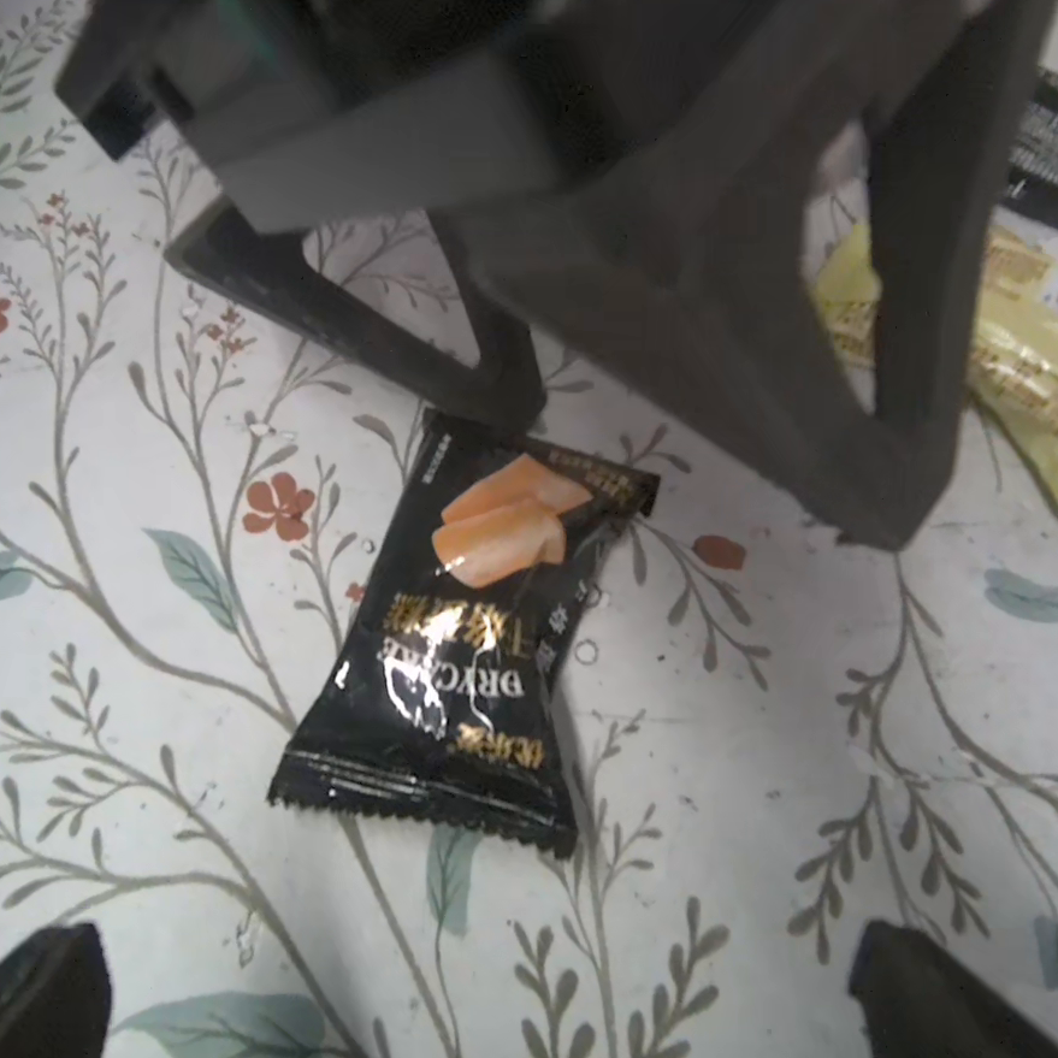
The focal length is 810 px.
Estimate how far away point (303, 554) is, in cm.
17.3
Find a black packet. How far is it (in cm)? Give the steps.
Location: (427, 726)
Edges: (421, 819), (510, 437)
Size in the image = sqrt((510 - 421)^2 + (819 - 437)^2) = 392 px
Physical size ≈ 7.5 cm
Depth = focal length * physical size / size in the image = 810 * 7.5 / 392 = 15.5 cm
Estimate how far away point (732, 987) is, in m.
0.14
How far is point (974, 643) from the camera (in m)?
0.17
